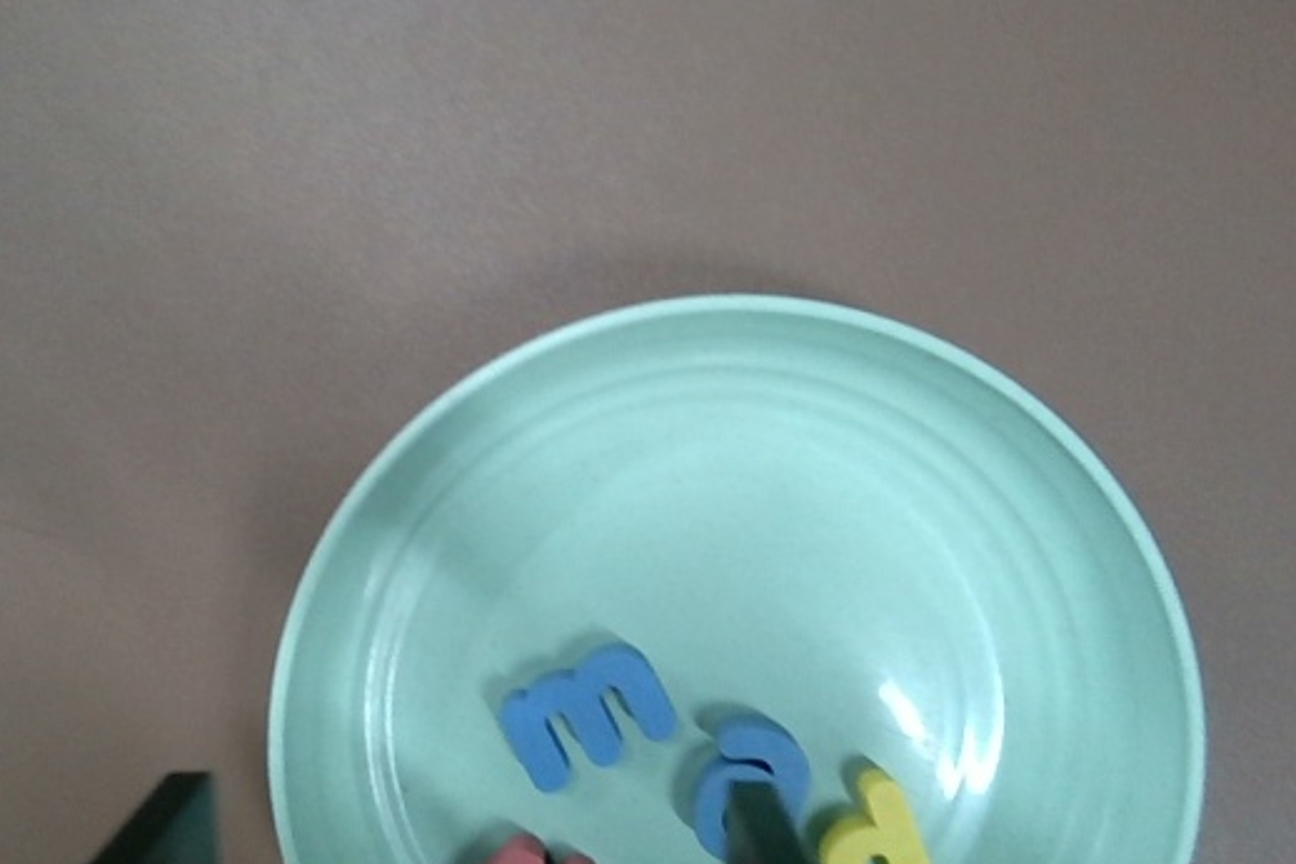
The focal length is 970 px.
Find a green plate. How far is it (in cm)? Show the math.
Pixel: (842, 533)
Opposite edges: (272, 756), (1169, 581)
Size in the image = sqrt((1169 - 272)^2 + (756 - 581)^2) = 914 px
Actual size ≈ 19.2 cm
Distance from the camera = focal length * actual size / size in the image = 970 * 19.2 / 914 = 20.4 cm
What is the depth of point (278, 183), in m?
0.228
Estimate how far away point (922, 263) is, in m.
0.223
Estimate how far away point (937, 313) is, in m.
0.224
